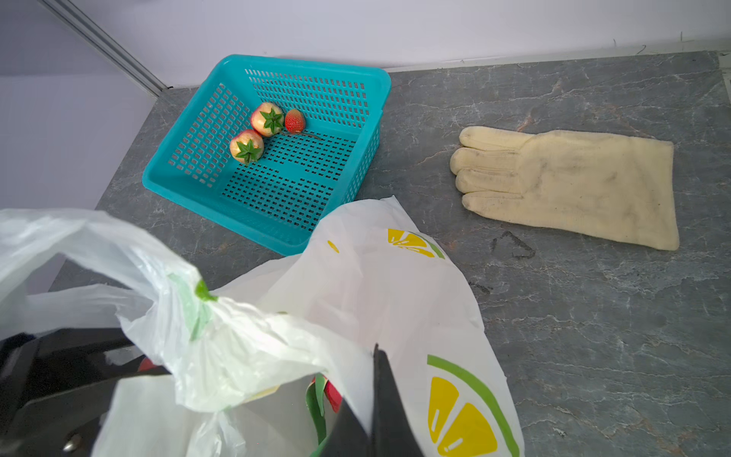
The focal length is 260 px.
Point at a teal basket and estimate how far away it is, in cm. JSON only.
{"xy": [198, 138], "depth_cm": 46.0}
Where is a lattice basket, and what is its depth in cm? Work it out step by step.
Pixel: (305, 67)
Endpoints: (227, 228), (309, 61)
Size in pixels = sqrt((309 - 227)^2 + (228 - 61)^2) = 186 px
Real size: about 26.3 cm
Depth = focal length * real size / size in pixels = 260 * 26.3 / 186 = 36.8 cm
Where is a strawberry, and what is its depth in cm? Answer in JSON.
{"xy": [294, 120], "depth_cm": 46.8}
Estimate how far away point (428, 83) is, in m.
0.45
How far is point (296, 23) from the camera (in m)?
0.48
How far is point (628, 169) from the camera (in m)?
0.31
